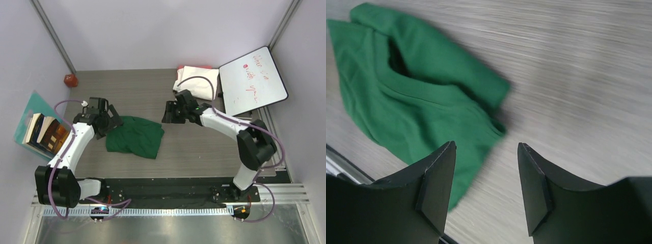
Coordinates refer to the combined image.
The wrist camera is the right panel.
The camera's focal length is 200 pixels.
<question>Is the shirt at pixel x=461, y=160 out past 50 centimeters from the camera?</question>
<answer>no</answer>
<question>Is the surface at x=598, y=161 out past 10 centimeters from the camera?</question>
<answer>yes</answer>
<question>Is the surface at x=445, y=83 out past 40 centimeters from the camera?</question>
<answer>no</answer>
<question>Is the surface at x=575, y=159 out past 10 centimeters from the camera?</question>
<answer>yes</answer>
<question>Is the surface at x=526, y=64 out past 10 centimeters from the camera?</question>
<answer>yes</answer>
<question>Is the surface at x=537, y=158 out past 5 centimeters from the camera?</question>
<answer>yes</answer>
